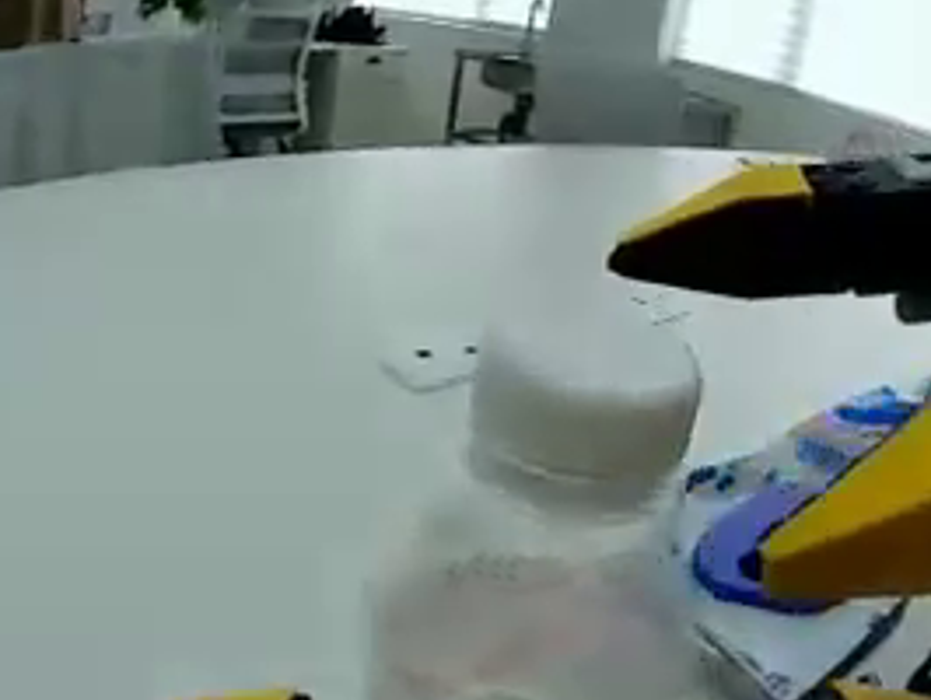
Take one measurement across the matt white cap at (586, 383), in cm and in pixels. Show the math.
Physical size ≈ 2.9 cm
Edge pixels: (478, 370), (697, 397)
Size in the image = sqrt((697 - 478)^2 + (397 - 370)^2) = 221 px
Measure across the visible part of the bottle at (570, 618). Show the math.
Physical size ≈ 5.1 cm
Edge pixels: (377, 613), (682, 621)
Size in the image = sqrt((682 - 377)^2 + (621 - 613)^2) = 305 px
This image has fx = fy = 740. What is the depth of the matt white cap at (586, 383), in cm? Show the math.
Depth = focal length * physical size / size in the image = 740 * 2.9 / 221 = 9.7 cm
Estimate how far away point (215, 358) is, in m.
0.420
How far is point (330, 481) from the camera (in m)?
0.341
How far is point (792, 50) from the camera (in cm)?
255.9
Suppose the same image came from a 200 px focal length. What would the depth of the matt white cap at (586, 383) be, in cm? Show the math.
Depth = focal length * physical size / size in the image = 200 * 2.9 / 221 = 2.6 cm
